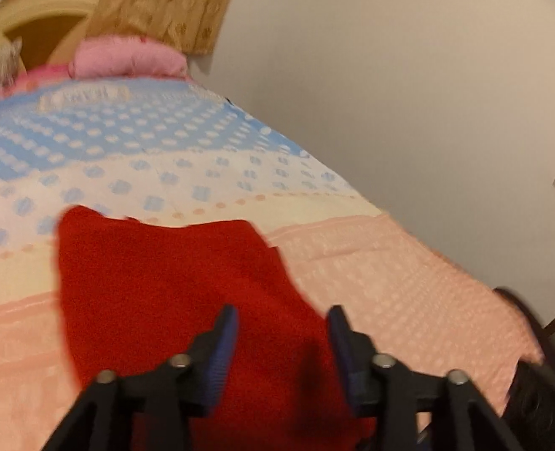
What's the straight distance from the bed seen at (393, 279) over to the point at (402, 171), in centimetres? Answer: 99.6 centimetres
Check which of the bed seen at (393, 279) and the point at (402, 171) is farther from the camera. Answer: the point at (402, 171)
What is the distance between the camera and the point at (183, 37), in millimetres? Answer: 1194 millimetres
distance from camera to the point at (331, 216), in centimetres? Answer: 42.8 centimetres
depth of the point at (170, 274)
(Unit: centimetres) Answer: 17.6 centimetres
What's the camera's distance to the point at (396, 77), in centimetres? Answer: 101.5 centimetres
